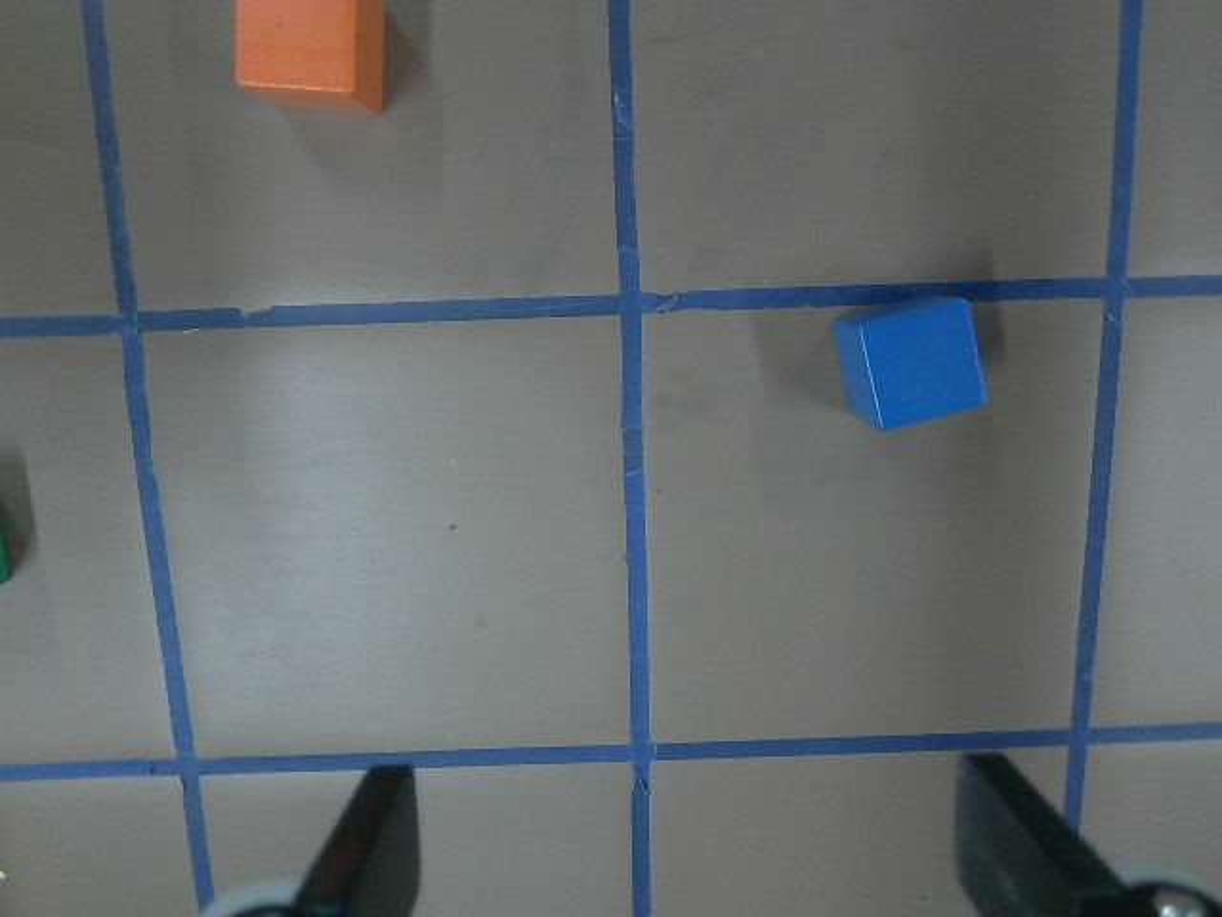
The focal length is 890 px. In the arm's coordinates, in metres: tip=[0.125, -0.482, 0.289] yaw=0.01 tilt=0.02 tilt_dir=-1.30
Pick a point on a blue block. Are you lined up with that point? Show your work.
Blue block: pixel (909, 358)
Where the gripper would land: (636, 497)
Offset right in the image ≈ 0.120 m
Offset up in the image ≈ 0.069 m
Image right, in the arm's axes = (cos(yaw), sin(yaw)) = (cos(0.01), sin(0.01)) = (1.000, 0.010)
Image up, in the arm's axes = (-sin(yaw), cos(yaw)) = (-0.010, 1.000)
Move = offset right × image right + offset up × image up = 0.120 × (1.000, 0.010) + 0.069 × (-0.010, 1.000) = (0.119, 0.070) m
New position = tip + move = (0.125, -0.482) + (0.119, 0.070) = (0.244, -0.412) m
Distance to move = √(0.119² + 0.070²) = 0.138 m
Lined up (within 0.02 m)? 0.138 ≥ 0.02, so no
